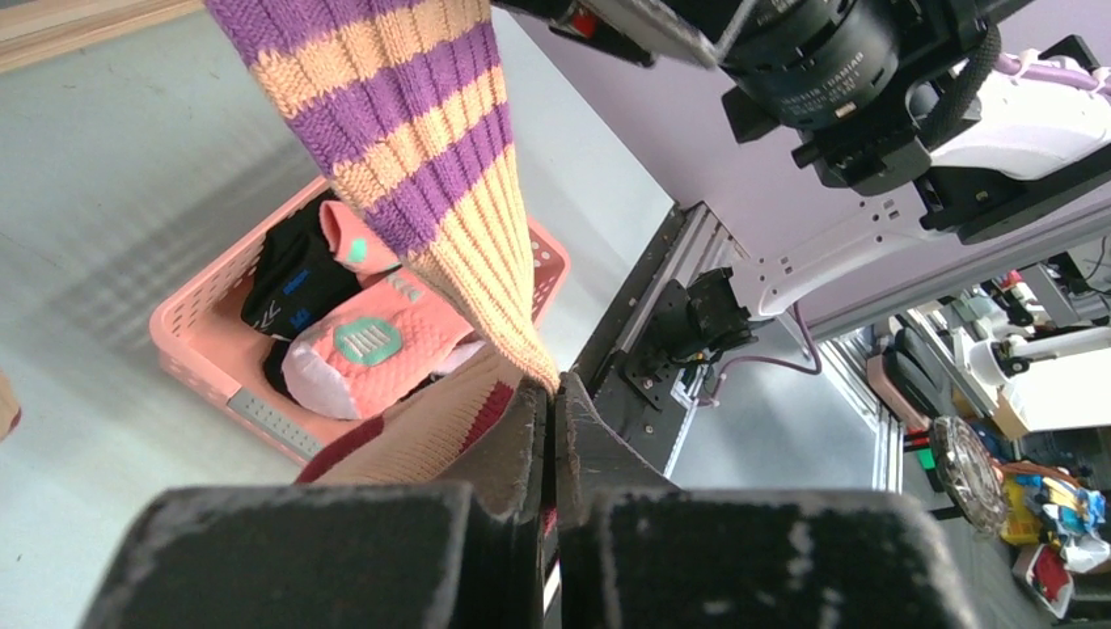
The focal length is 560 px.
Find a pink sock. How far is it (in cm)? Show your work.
Pixel: (360, 252)
Edge pixels: (320, 209), (379, 272)
Size in pixels = sqrt((379 - 320)^2 + (272 - 209)^2) = 86 px
True size: about 6.9 cm
Depth = focal length * true size / size in pixels = 560 * 6.9 / 86 = 44.9 cm
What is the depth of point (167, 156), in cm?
44.3
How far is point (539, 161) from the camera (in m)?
0.720
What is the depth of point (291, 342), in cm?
42.6
